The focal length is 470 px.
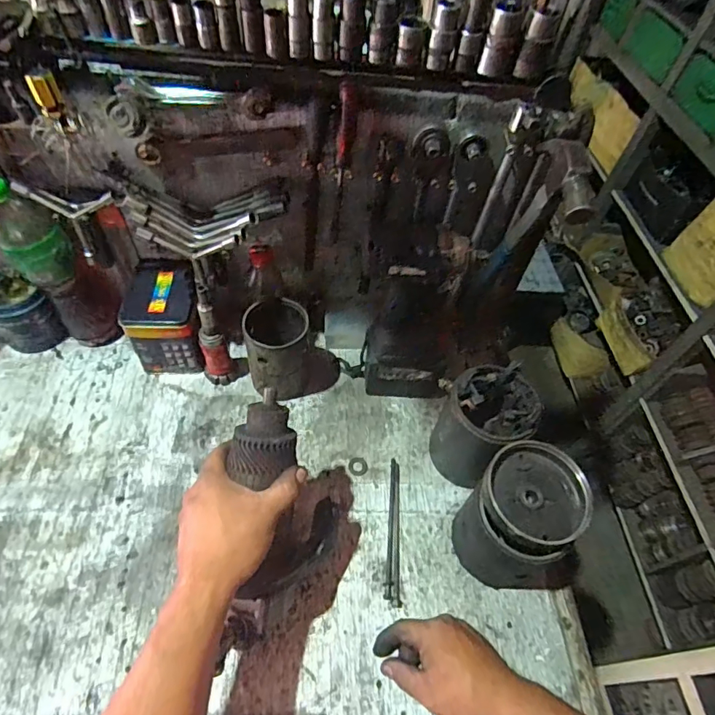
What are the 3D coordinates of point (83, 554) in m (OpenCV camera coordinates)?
(-0.334, 0.240, 0.580)

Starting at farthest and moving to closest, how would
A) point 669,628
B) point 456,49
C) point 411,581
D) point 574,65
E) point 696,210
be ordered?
point 574,65 > point 669,628 > point 696,210 > point 411,581 > point 456,49

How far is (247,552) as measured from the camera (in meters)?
0.417

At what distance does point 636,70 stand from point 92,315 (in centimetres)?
160.4

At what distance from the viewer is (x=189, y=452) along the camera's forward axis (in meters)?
0.665

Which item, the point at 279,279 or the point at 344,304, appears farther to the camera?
the point at 344,304

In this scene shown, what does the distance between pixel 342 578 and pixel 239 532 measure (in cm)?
21.9

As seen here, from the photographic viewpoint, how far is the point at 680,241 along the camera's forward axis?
1.286m

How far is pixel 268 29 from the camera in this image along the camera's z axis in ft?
1.544

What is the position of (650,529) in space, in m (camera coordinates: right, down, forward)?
(0.909, 0.534, 1.466)

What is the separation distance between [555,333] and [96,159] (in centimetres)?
169.1

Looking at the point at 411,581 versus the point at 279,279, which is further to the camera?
the point at 279,279

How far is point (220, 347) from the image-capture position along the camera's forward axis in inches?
26.67

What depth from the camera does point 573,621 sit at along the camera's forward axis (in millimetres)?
585

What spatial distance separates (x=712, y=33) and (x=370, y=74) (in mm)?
1130

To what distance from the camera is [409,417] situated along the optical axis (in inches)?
28.67

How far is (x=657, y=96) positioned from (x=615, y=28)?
354 millimetres

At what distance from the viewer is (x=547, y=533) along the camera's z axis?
20.35 inches

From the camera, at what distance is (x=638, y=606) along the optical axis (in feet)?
4.919

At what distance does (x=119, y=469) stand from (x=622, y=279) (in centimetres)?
158.7

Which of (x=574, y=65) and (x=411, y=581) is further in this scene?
(x=574, y=65)

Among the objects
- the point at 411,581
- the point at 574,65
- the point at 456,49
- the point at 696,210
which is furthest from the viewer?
the point at 574,65

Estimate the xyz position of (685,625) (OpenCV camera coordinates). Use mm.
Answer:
(903, 739, 1305)
